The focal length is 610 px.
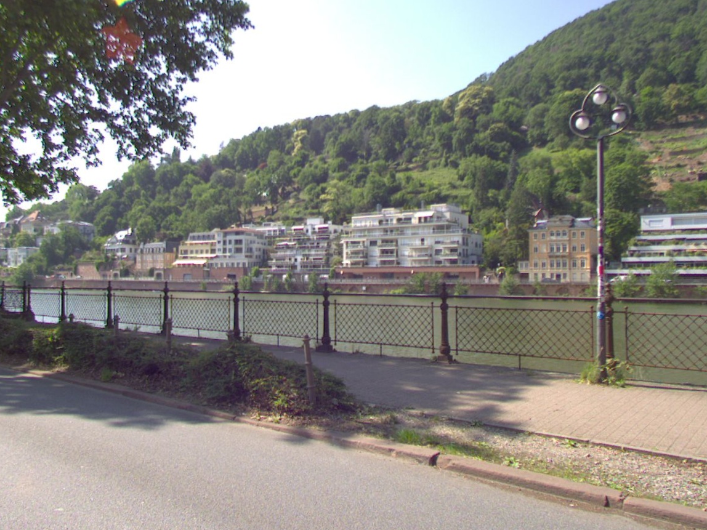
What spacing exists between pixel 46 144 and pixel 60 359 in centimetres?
1854

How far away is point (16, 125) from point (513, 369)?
85.8ft

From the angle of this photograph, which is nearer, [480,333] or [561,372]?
[561,372]

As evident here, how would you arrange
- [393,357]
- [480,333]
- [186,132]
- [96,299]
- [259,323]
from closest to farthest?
[480,333] → [393,357] → [259,323] → [96,299] → [186,132]

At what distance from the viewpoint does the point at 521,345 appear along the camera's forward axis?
9.66 metres

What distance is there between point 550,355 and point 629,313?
120 cm

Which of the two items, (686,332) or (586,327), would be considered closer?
(686,332)

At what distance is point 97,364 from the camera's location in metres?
9.28

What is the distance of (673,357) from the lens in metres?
8.68

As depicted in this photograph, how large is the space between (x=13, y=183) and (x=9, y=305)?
1331cm

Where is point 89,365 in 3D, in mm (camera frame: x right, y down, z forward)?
(-4158, 1542, 9293)

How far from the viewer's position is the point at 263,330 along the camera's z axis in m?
12.8

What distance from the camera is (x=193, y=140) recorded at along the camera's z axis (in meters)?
22.1

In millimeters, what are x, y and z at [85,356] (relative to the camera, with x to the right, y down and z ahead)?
(-4255, 1415, 9367)

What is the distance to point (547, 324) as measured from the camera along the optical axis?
950 cm

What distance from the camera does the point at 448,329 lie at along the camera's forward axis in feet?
33.9

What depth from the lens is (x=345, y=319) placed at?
11724 millimetres

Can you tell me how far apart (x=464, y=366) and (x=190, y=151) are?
1528 cm

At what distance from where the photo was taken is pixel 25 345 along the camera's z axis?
10560mm

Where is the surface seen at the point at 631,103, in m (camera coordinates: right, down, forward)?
(3.56, -2.03, 8.41)

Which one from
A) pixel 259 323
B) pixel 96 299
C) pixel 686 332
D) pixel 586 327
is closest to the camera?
pixel 686 332

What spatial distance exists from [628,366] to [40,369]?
892 cm

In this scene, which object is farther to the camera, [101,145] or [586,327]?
[101,145]
